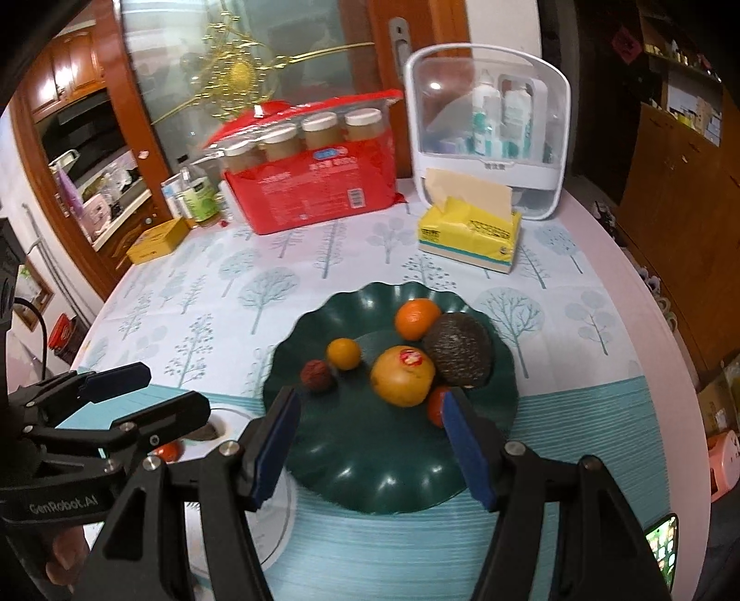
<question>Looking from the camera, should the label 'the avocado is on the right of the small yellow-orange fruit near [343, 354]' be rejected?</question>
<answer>no</answer>
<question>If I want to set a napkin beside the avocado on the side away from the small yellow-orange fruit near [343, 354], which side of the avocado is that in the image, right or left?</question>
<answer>right</answer>
